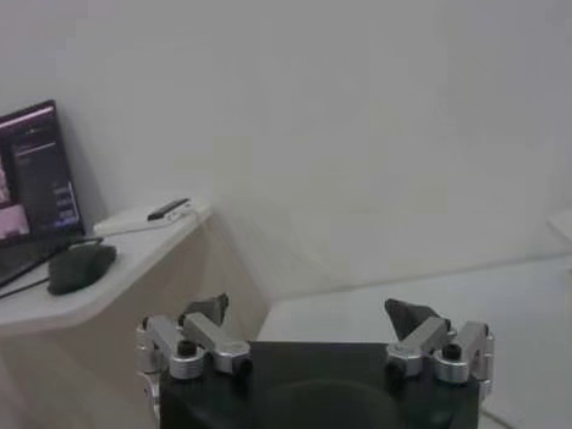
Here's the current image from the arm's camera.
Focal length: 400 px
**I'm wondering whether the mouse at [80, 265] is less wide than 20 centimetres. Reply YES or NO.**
YES.

